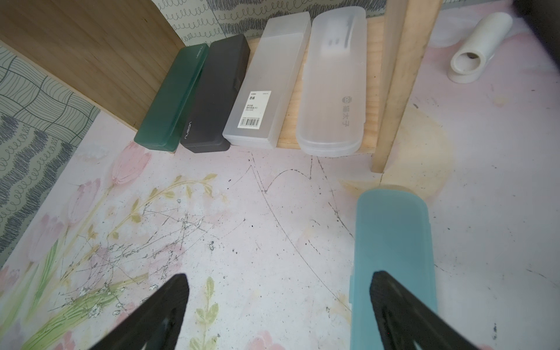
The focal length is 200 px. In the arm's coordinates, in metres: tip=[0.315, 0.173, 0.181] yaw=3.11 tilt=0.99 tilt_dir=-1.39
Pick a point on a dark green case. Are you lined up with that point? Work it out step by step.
Dark green case: at (160, 130)
Spot straight below the gripper: (320, 284)
Gap right in the image: about -0.214 m
Gap up in the image: about 0.193 m
Image right, in the arm's axes = (cos(yaw), sin(yaw)) = (cos(3.11), sin(3.11)) = (-1.000, 0.032)
Image up, in the arm's axes = (-sin(yaw), cos(yaw)) = (-0.032, -1.000)
Move = gap right * image right + gap up * image up = -0.214 * (-1.000, 0.032) + 0.193 * (-0.032, -1.000) = (0.208, -0.200) m
Goal = tip + move = (0.315, 0.173) + (0.208, -0.200) = (0.523, -0.027) m
Distance to move = sqrt(0.208^2 + (-0.200)^2) = 0.289 m
Lined up (within 0.02 m)? 0.289 >= 0.02, so no
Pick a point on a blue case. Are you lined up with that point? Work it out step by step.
Blue case: at (393, 231)
Spot straight below the gripper: (320, 284)
Gap right in the image: about 0.088 m
Gap up in the image: about 0.050 m
Image right, in the arm's axes = (cos(yaw), sin(yaw)) = (cos(3.11), sin(3.11)) = (-1.000, 0.032)
Image up, in the arm's axes = (-sin(yaw), cos(yaw)) = (-0.032, -1.000)
Move = gap right * image right + gap up * image up = 0.088 * (-1.000, 0.032) + 0.050 * (-0.032, -1.000) = (-0.090, -0.047) m
Goal = tip + move = (0.315, 0.173) + (-0.090, -0.047) = (0.225, 0.126) m
Distance to move = sqrt((-0.090)^2 + (-0.047)^2) = 0.102 m
Lined up (within 0.02 m)? 0.102 >= 0.02, so no
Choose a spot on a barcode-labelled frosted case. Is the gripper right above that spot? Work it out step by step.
Barcode-labelled frosted case: at (265, 92)
Spot straight below the gripper: (320, 284)
Gap right in the image: about -0.040 m
Gap up in the image: about 0.207 m
Image right, in the arm's axes = (cos(yaw), sin(yaw)) = (cos(3.11), sin(3.11)) = (-1.000, 0.032)
Image up, in the arm's axes = (-sin(yaw), cos(yaw)) = (-0.032, -1.000)
Move = gap right * image right + gap up * image up = -0.040 * (-1.000, 0.032) + 0.207 * (-0.032, -1.000) = (0.033, -0.208) m
Goal = tip + move = (0.315, 0.173) + (0.033, -0.208) = (0.348, -0.035) m
Distance to move = sqrt(0.033^2 + (-0.208)^2) = 0.211 m
Lined up (within 0.02 m)? 0.211 >= 0.02, so no
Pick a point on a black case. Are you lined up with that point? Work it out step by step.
Black case: at (222, 75)
Spot straight below the gripper: (320, 284)
Gap right in the image: about -0.111 m
Gap up in the image: about 0.263 m
Image right, in the arm's axes = (cos(yaw), sin(yaw)) = (cos(3.11), sin(3.11)) = (-1.000, 0.032)
Image up, in the arm's axes = (-sin(yaw), cos(yaw)) = (-0.032, -1.000)
Move = gap right * image right + gap up * image up = -0.111 * (-1.000, 0.032) + 0.263 * (-0.032, -1.000) = (0.103, -0.267) m
Goal = tip + move = (0.315, 0.173) + (0.103, -0.267) = (0.418, -0.094) m
Distance to move = sqrt(0.103^2 + (-0.267)^2) = 0.286 m
Lined up (within 0.02 m)? 0.286 >= 0.02, so no
